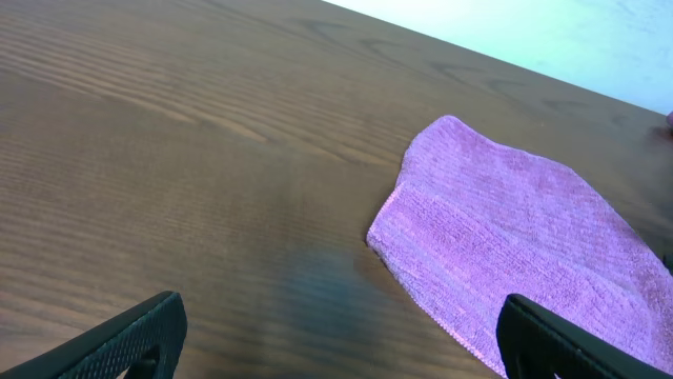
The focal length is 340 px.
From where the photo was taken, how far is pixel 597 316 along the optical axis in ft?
0.947

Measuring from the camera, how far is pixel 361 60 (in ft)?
1.478

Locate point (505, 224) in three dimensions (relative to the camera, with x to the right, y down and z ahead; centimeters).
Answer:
(15.9, 3.3, 32.4)

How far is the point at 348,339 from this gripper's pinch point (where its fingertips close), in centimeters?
13.7

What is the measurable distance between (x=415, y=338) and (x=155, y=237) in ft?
0.611

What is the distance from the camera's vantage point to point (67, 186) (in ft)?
0.744

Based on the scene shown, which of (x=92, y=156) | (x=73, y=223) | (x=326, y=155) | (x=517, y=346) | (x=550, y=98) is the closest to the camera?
(x=517, y=346)

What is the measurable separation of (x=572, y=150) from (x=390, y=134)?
0.932 ft

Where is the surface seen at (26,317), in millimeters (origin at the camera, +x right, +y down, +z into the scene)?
(-163, 66, 176)

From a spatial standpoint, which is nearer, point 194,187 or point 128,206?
point 128,206

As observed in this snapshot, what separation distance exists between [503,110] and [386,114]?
0.203 m

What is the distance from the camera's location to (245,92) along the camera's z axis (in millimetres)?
341

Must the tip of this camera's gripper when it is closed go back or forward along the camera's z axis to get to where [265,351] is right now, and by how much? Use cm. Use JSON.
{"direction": "forward", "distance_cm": 10.4}

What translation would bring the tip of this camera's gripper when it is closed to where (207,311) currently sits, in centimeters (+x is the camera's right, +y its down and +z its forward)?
(-7.8, 3.9, 10.8)

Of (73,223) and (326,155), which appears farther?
(326,155)

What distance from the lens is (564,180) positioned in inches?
15.57

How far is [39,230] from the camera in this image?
0.205m

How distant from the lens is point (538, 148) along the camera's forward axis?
441mm

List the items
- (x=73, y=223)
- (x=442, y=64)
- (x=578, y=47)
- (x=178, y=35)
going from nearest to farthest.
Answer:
(x=73, y=223)
(x=178, y=35)
(x=442, y=64)
(x=578, y=47)

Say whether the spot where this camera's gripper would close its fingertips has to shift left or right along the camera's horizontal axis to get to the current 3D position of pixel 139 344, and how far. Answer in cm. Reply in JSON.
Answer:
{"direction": "left", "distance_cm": 4.3}

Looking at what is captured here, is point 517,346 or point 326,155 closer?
point 517,346

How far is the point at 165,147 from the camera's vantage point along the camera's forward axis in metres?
0.271

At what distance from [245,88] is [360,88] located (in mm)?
136

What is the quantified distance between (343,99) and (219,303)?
256 millimetres

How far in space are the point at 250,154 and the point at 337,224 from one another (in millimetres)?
96

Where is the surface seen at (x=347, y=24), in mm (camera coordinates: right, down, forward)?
(13, -248, 510)

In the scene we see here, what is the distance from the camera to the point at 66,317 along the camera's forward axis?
0.181m
